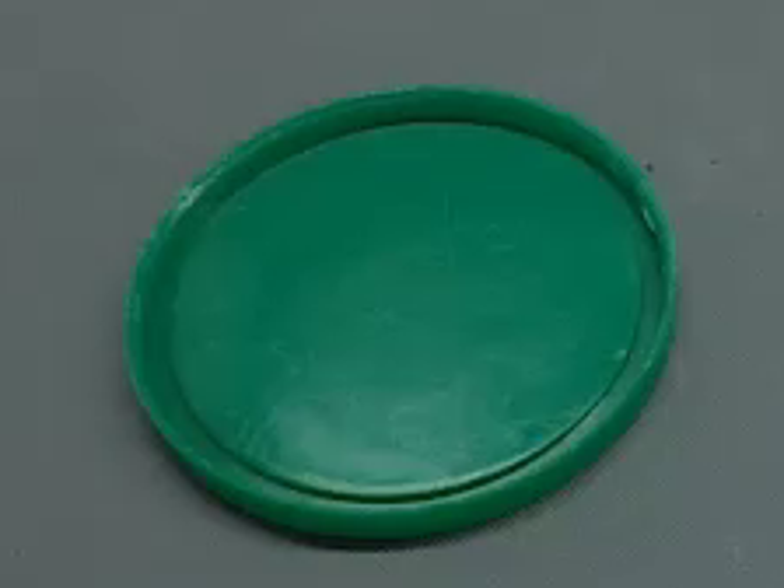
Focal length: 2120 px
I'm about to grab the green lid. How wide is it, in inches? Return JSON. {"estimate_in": 3.3}
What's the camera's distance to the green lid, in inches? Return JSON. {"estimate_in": 13.1}
